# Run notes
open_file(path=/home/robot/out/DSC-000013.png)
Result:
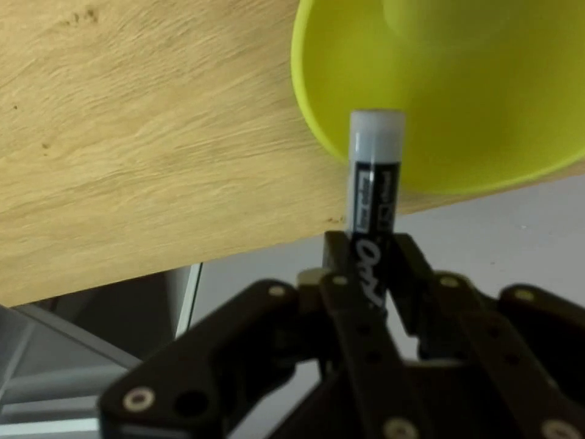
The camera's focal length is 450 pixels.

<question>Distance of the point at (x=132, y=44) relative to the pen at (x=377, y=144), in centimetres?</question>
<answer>approximately 19.7 centimetres</answer>
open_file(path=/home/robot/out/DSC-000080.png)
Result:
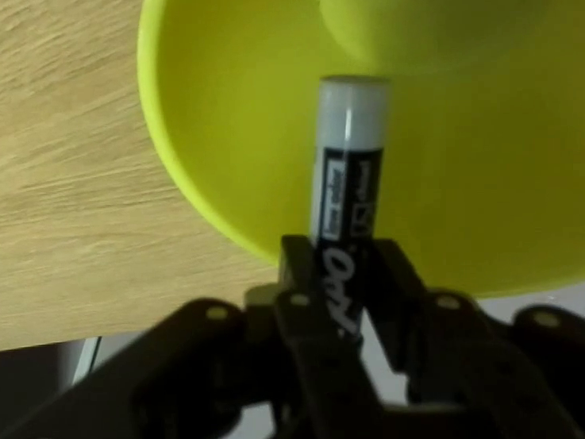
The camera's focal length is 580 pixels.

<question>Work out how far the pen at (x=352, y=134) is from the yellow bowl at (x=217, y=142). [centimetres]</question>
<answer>approximately 4.8 centimetres</answer>
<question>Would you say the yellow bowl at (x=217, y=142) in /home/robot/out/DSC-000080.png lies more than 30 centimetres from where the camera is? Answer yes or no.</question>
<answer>no</answer>
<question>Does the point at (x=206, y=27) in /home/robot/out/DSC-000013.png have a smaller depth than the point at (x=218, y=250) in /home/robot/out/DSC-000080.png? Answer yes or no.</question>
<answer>yes</answer>
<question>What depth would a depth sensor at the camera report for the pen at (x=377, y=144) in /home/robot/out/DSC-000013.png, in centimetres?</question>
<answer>approximately 15.1 centimetres</answer>
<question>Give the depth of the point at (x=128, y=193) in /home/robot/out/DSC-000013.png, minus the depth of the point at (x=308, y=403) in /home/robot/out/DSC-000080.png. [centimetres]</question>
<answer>29.7 centimetres</answer>
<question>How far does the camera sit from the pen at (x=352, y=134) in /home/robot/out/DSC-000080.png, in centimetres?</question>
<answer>approximately 15.2 centimetres</answer>
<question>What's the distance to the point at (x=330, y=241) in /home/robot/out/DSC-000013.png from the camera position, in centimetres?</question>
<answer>approximately 15.8 centimetres</answer>
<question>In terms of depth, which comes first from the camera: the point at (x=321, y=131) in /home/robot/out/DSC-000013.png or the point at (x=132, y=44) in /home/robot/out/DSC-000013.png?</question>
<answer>the point at (x=321, y=131) in /home/robot/out/DSC-000013.png</answer>
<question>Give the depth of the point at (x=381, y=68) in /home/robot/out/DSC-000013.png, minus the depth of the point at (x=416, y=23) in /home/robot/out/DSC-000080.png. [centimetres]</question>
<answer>4.9 centimetres</answer>
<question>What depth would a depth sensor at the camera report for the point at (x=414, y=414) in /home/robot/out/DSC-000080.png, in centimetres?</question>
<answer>approximately 9.7 centimetres</answer>
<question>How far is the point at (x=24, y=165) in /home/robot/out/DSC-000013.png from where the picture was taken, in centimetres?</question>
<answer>approximately 36.4 centimetres</answer>
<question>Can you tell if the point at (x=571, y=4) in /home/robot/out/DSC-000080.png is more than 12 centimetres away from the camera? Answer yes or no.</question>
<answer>yes</answer>
